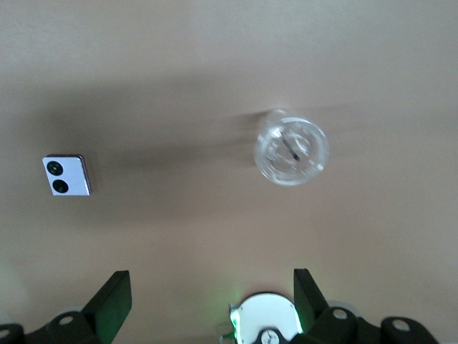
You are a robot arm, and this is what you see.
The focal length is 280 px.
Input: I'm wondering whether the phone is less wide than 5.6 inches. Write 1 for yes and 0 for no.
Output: 1
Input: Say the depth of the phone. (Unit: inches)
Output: Maybe 21.1 inches.
